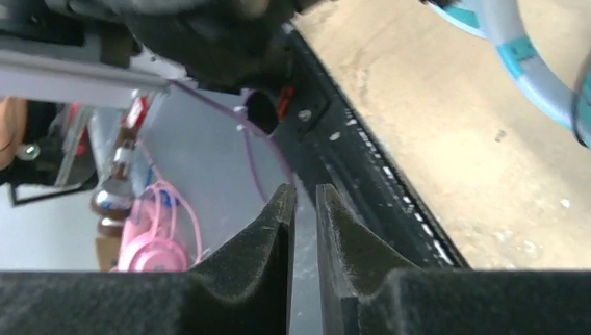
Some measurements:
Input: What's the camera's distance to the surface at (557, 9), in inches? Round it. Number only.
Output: 13
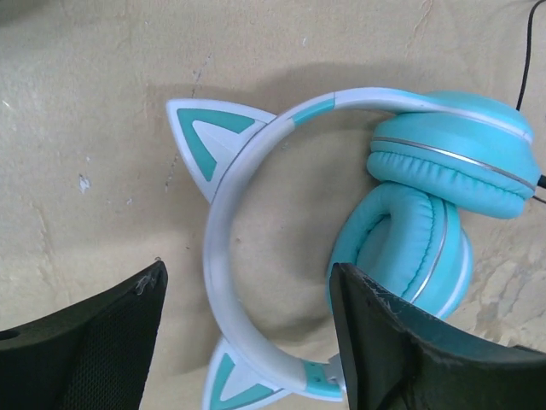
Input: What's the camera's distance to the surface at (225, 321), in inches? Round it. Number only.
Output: 8
